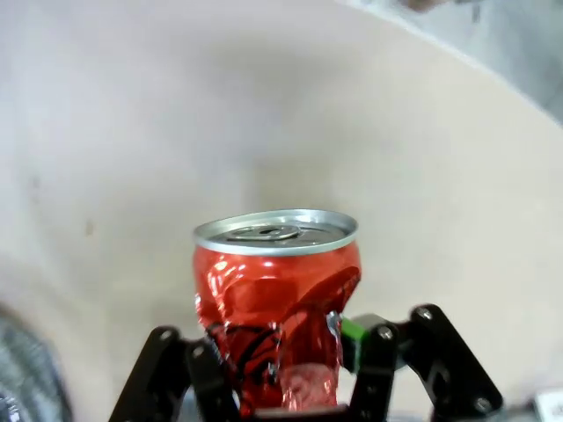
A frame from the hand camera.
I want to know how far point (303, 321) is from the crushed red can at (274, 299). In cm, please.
1.3 centimeters
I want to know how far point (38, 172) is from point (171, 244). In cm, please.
11.5 centimeters
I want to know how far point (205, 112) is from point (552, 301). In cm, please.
35.2 centimeters
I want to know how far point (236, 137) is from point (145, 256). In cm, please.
9.9 centimeters
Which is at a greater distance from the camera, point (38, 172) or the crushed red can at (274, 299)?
point (38, 172)
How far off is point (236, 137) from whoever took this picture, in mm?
179 millimeters
